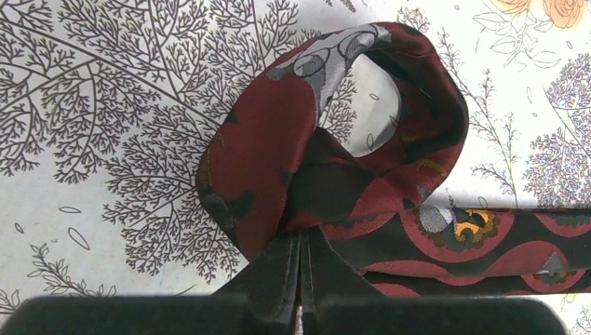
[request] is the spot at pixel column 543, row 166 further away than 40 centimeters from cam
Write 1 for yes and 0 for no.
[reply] 0
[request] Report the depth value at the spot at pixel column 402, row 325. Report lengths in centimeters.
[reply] about 3.2 centimeters
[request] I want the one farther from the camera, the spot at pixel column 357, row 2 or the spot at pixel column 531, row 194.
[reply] the spot at pixel column 531, row 194
